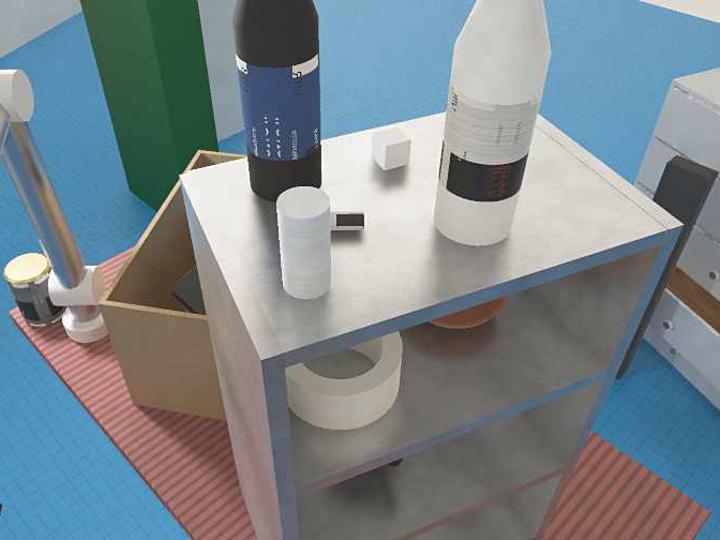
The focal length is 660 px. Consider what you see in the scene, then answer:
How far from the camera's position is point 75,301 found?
1.03m

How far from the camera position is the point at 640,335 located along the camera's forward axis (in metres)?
2.10

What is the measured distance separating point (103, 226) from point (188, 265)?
183.7 centimetres

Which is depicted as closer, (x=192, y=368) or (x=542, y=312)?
(x=542, y=312)

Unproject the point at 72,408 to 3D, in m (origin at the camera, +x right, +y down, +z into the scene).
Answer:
(-0.928, 0.448, 2.088)

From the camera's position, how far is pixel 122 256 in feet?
4.10

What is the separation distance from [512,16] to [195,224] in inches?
11.48

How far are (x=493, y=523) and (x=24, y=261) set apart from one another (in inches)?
32.74

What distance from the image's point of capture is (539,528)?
83.5cm

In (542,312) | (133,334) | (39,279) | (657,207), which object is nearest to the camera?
(657,207)

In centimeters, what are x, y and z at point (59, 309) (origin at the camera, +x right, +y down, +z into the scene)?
(-51.7, 6.7, 111.2)

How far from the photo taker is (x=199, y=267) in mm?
601

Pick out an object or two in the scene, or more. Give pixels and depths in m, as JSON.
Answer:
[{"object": "cylinder", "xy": [304, 241], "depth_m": 0.414}, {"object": "block", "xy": [390, 148], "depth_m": 0.551}, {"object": "can", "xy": [32, 289], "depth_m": 1.053}]

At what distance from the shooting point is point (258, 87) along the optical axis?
1.517 ft

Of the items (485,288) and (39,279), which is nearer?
(485,288)

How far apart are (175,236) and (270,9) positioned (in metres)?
0.68

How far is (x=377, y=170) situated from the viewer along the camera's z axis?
56.4 cm

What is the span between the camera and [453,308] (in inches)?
18.09
